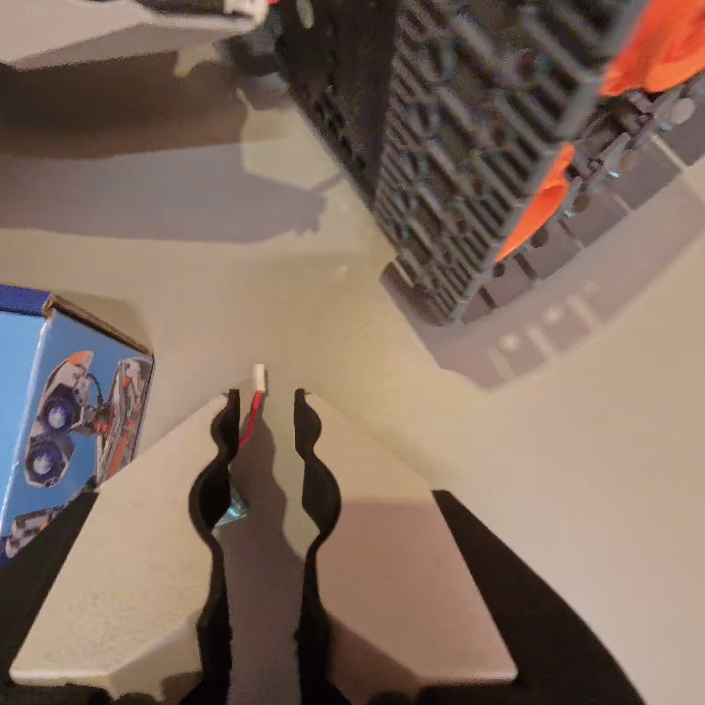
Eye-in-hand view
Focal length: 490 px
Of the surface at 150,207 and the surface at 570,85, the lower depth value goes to the surface at 570,85.
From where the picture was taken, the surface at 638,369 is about 16.1cm away.
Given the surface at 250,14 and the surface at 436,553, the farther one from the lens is the surface at 250,14.
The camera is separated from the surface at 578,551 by 14.8cm.
